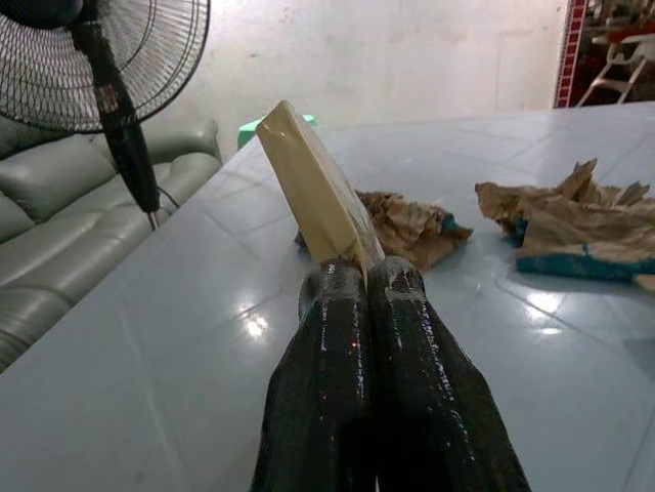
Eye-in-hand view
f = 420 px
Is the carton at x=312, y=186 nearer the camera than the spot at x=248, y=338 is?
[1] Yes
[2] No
1
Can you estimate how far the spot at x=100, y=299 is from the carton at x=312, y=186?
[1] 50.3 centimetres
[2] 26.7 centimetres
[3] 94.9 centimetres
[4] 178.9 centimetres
2
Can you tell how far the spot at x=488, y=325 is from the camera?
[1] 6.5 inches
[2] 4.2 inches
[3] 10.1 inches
3
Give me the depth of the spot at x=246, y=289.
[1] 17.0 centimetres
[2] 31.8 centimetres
2
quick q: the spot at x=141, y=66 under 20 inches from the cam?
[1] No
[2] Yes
1
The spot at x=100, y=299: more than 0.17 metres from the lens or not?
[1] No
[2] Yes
2
